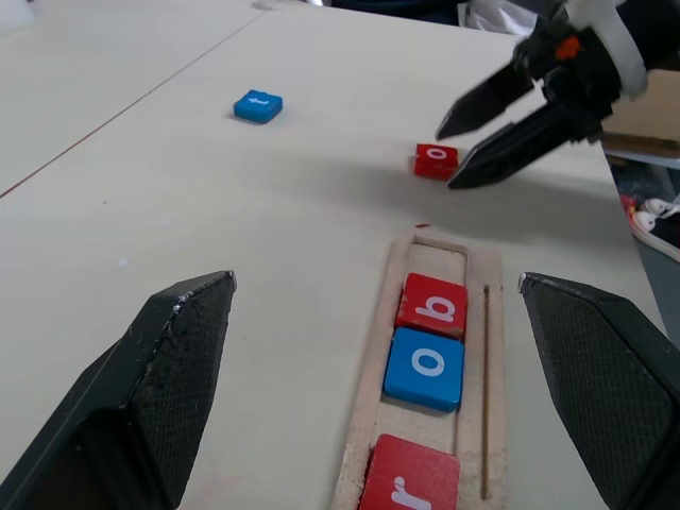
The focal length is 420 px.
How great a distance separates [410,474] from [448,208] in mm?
173

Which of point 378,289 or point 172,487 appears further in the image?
point 378,289

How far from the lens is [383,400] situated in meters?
0.174

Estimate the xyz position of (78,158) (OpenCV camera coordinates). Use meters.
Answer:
(-0.178, -0.068, 0.280)

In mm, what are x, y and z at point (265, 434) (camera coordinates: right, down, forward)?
(-29, 68, 160)

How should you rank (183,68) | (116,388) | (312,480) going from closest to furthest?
(116,388), (312,480), (183,68)

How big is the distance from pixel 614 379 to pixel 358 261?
0.551ft

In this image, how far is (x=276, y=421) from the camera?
16.4cm

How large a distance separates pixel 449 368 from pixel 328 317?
6.1cm

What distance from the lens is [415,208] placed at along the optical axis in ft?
0.885

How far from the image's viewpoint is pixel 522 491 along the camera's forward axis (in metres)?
0.152

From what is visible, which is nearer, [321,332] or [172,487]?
[172,487]

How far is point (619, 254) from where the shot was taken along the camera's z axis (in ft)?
0.834

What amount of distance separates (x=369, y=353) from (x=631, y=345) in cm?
13.0

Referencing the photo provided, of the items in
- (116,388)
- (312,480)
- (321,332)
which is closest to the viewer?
(116,388)

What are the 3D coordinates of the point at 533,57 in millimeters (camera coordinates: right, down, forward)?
(116, -120, 246)

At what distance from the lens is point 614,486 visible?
0.068 meters

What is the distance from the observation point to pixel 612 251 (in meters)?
0.256

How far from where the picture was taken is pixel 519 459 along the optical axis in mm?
160

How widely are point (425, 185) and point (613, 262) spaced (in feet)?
0.410

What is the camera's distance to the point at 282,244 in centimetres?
23.6

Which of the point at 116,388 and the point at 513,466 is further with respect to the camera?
the point at 513,466

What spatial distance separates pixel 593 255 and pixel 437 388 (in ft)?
0.491
